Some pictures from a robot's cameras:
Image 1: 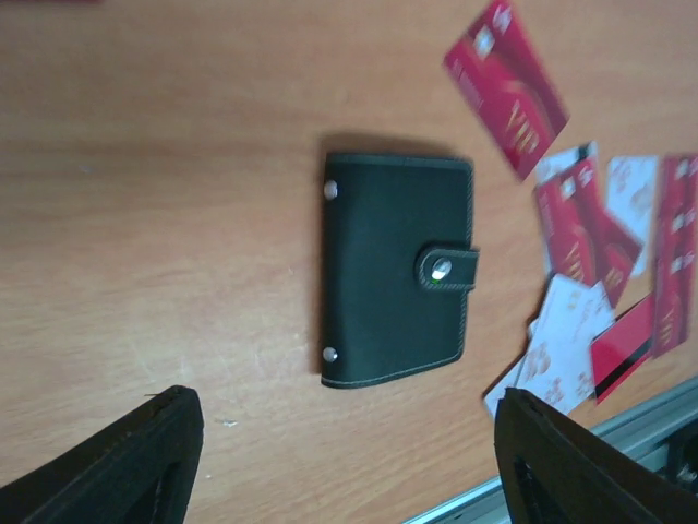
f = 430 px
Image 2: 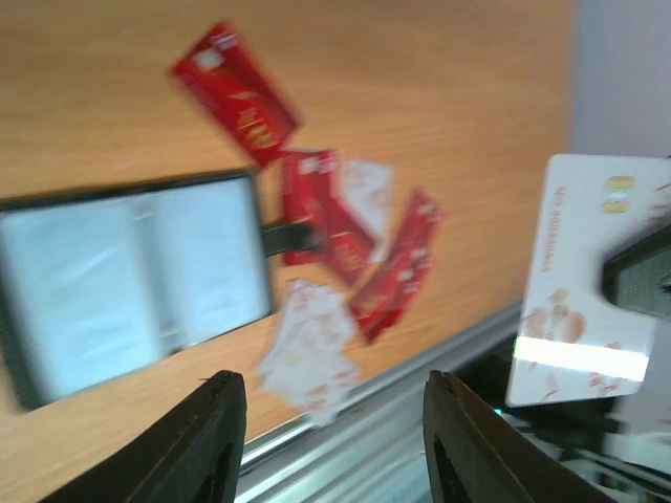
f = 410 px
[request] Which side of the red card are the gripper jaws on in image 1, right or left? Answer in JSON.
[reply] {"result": "left"}
